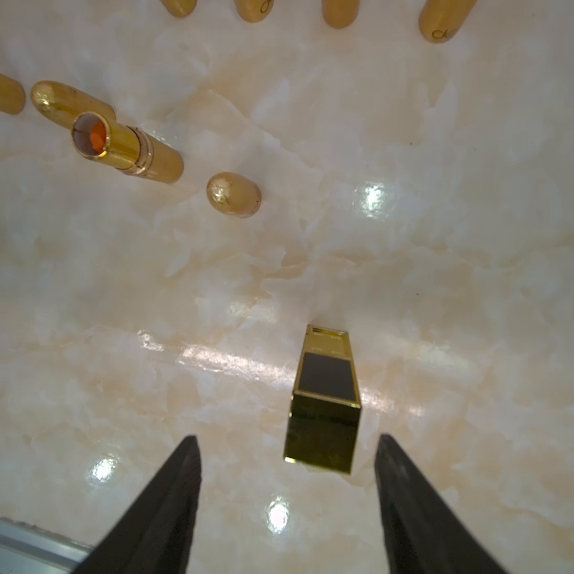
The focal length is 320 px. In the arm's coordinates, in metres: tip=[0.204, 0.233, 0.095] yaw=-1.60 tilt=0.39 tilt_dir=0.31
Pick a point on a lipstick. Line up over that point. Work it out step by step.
Lipstick: pixel (322, 403)
Spot straight below the gripper: (293, 439)
Error right in the image: about 0.010 m
Error up in the image: about 0.011 m
Image right, in the arm's axes = (cos(yaw), sin(yaw)) = (cos(-1.60), sin(-1.60)) = (-0.029, -1.000)
Image up, in the arm's axes = (-sin(yaw), cos(yaw)) = (1.000, -0.029)
Move = error right * image right + error up * image up = 0.010 * (-0.029, -1.000) + 0.011 * (1.000, -0.029) = (0.011, -0.010) m
Goal = tip + move = (0.204, 0.233) + (0.011, -0.010) = (0.215, 0.223) m
Length of the move = sqrt(0.011^2 + (-0.010)^2) = 0.015 m
Lined up before the move (within 0.02 m)? 0.015 < 0.02, so yes
